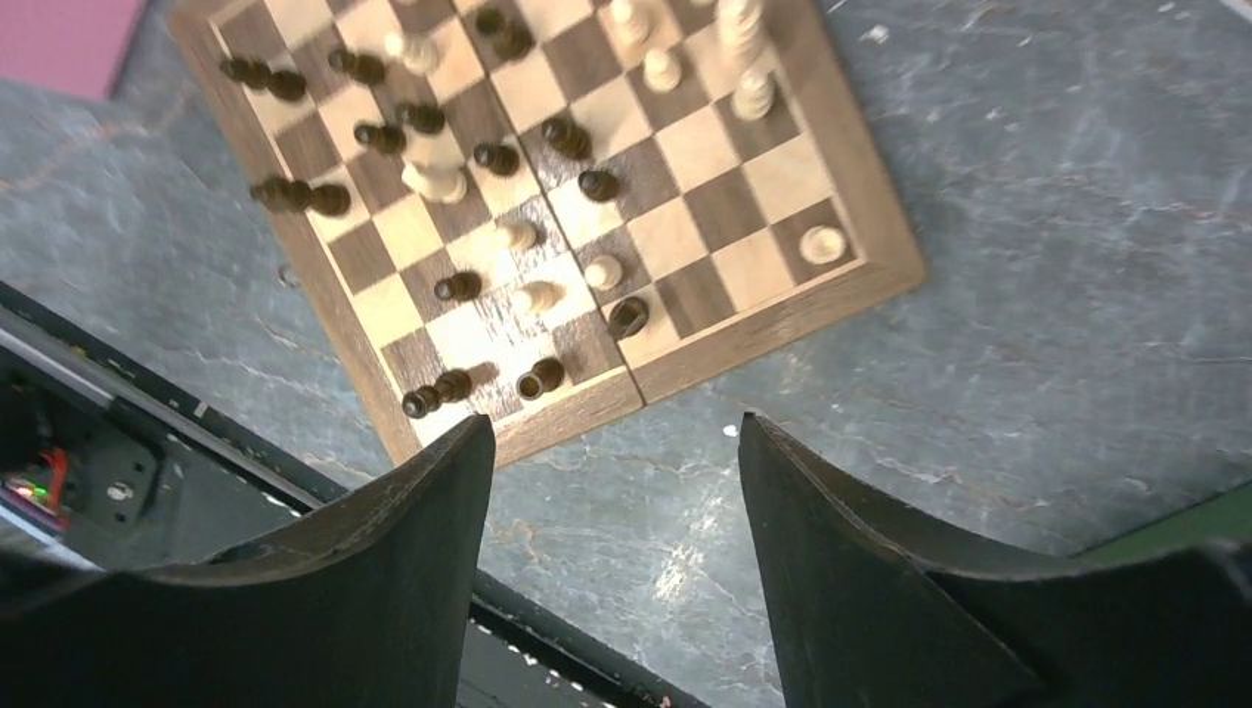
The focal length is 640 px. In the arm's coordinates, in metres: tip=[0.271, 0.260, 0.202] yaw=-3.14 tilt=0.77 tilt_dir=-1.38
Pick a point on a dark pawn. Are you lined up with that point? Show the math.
Dark pawn: pixel (563, 132)
Where the gripper would land, going straight down: (679, 348)
Gap right in the image ≈ -0.047 m
Gap up in the image ≈ 0.097 m
Image right, in the arm's axes = (cos(yaw), sin(yaw)) = (cos(-3.14), sin(-3.14)) = (-1.000, -0.002)
Image up, in the arm's axes = (-sin(yaw), cos(yaw)) = (0.002, -1.000)
Move = gap right * image right + gap up * image up = -0.047 * (-1.000, -0.002) + 0.097 * (0.002, -1.000) = (0.047, -0.097) m
New position = tip + move = (0.271, 0.260) + (0.047, -0.097) = (0.318, 0.163) m
Distance to move = sqrt(0.047^2 + (-0.097)^2) = 0.108 m
Lined up (within 0.02 m)? 0.108 >= 0.02, so no
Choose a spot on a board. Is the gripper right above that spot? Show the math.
Board: pixel (733, 183)
Where the gripper would land, going straight down: (679, 348)
Gap right in the image ≈ 0.024 m
Gap up in the image ≈ 0.077 m
Image right, in the arm's axes = (cos(yaw), sin(yaw)) = (cos(-3.14), sin(-3.14)) = (-1.000, -0.002)
Image up, in the arm's axes = (-sin(yaw), cos(yaw)) = (0.002, -1.000)
Move = gap right * image right + gap up * image up = 0.024 * (-1.000, -0.002) + 0.077 * (0.002, -1.000) = (-0.024, -0.077) m
New position = tip + move = (0.271, 0.260) + (-0.024, -0.077) = (0.247, 0.183) m
Distance to move = sqrt((-0.024)^2 + (-0.077)^2) = 0.081 m
Lined up (within 0.02 m)? 0.081 >= 0.02, so no
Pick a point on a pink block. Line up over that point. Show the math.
Pink block: pixel (62, 36)
Where the gripper would land, going straight down: (679, 348)
Gap right in the image ≈ -0.324 m
Gap up in the image ≈ 0.164 m
Image right, in the arm's axes = (cos(yaw), sin(yaw)) = (cos(-3.14), sin(-3.14)) = (-1.000, -0.002)
Image up, in the arm's axes = (-sin(yaw), cos(yaw)) = (0.002, -1.000)
Move = gap right * image right + gap up * image up = -0.324 * (-1.000, -0.002) + 0.164 * (0.002, -1.000) = (0.324, -0.163) m
New position = tip + move = (0.271, 0.260) + (0.324, -0.163) = (0.595, 0.097) m
Distance to move = sqrt(0.324^2 + (-0.163)^2) = 0.363 m
Lined up before the move (within 0.02 m)? 0.363 >= 0.02, so no
